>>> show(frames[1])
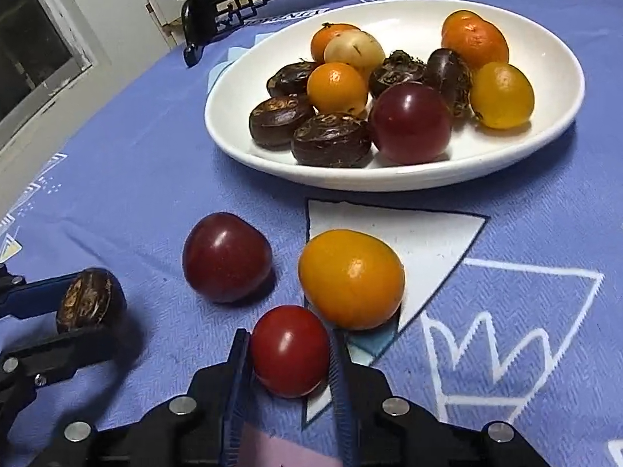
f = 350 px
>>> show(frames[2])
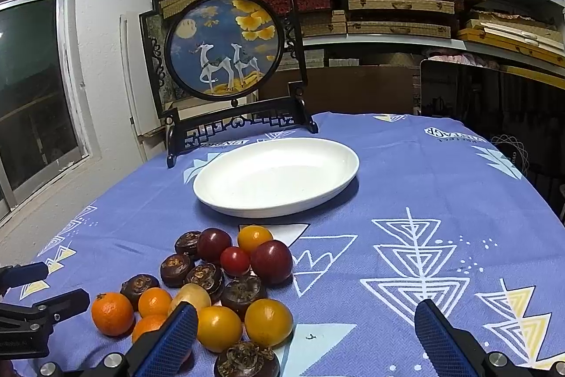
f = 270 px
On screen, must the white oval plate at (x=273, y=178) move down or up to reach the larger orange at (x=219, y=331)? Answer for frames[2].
down
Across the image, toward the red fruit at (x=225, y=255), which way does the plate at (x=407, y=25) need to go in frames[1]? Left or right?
left
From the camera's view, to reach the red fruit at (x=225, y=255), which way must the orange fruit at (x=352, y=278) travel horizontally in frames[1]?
left
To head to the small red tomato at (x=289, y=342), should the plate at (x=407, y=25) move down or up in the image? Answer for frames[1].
down
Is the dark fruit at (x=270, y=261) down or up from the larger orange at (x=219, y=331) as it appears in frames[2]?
up
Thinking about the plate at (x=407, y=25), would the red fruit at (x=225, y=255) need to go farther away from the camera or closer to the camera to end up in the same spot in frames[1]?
farther
